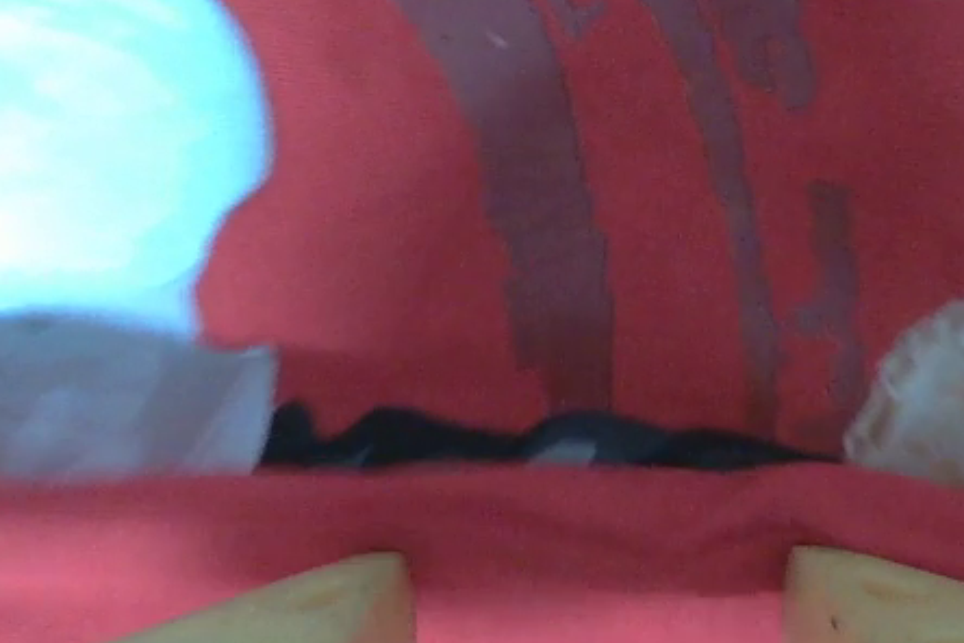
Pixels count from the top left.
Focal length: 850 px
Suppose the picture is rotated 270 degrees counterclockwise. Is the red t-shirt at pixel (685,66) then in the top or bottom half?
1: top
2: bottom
2

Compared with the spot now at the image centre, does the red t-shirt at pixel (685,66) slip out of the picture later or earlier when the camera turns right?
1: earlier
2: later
2

